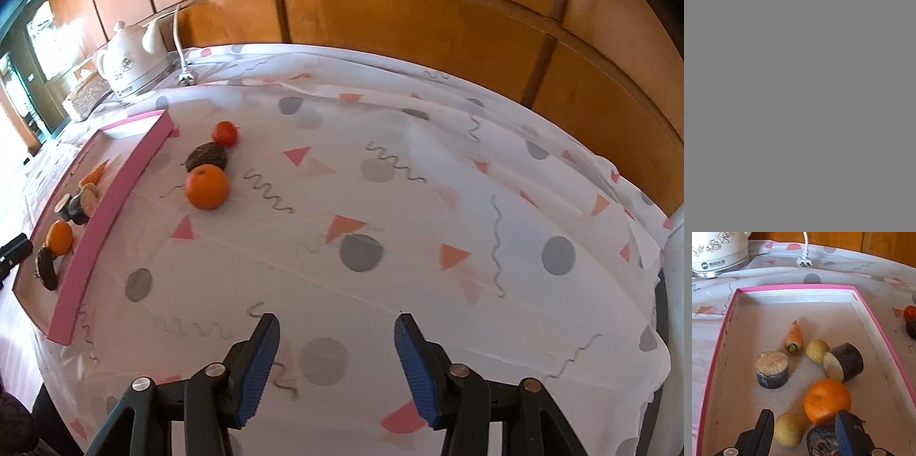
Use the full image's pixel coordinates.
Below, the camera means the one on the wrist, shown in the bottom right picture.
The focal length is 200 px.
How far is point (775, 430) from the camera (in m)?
0.150
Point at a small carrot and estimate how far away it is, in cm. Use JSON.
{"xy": [795, 339], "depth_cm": 21.5}
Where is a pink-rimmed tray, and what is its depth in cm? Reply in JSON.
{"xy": [714, 364], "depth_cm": 18.3}
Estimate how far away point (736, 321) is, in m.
0.266
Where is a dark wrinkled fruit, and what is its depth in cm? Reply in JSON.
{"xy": [825, 448], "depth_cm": 13.1}
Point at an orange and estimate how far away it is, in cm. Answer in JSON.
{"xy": [827, 401], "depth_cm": 15.2}
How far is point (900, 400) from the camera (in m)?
0.184
